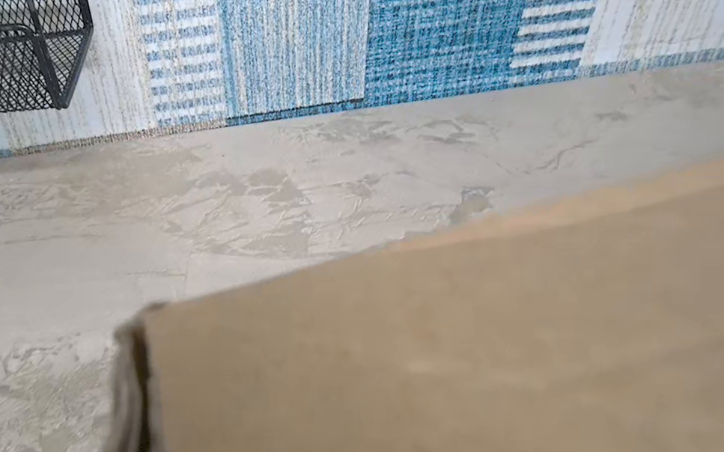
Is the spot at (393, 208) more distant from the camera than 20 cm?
yes
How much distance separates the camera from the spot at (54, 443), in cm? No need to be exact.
19 cm or so.
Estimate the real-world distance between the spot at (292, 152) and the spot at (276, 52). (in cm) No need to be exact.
Just about 11 cm.
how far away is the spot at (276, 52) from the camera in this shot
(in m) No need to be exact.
Estimated at 0.46 m.
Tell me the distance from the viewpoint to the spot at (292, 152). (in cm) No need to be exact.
Roughly 40 cm from the viewpoint.
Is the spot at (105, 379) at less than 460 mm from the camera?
yes
